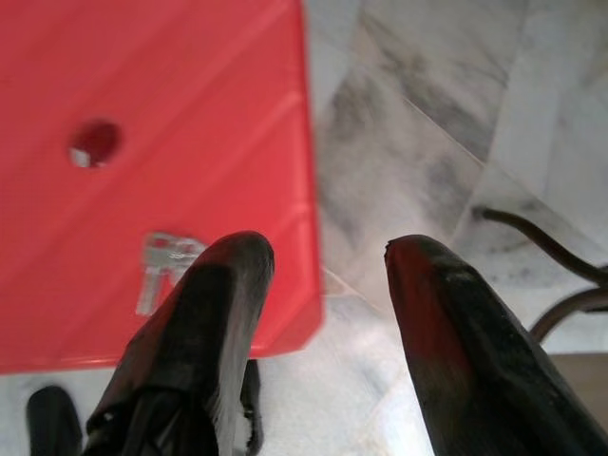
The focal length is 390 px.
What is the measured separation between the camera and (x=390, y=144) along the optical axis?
711 mm

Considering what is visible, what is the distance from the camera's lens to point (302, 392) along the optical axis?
2.093ft

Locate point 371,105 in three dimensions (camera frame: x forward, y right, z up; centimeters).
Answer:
(72.0, 12.6, 21.8)

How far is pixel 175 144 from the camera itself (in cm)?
24.5

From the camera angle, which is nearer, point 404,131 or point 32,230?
point 32,230

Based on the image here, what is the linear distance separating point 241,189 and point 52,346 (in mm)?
143

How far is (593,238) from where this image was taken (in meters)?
0.711

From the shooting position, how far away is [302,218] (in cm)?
24.2

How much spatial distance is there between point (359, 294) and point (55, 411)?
524 millimetres

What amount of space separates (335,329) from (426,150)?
36.2 cm

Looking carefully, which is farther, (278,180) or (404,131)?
(404,131)

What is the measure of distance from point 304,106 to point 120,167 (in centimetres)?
12.4

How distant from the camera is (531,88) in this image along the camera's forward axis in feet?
2.536

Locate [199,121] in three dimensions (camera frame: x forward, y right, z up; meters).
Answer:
(0.248, -0.067, 0.065)

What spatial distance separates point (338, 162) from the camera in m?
0.706

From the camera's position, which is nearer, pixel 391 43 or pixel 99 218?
pixel 99 218

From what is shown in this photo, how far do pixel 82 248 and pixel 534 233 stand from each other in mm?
677

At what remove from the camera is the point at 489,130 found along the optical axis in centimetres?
73.5

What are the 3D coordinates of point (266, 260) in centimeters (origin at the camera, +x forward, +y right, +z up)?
(9.9, -1.0, -1.0)

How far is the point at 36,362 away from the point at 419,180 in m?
0.625

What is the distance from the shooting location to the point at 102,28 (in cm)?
25.5
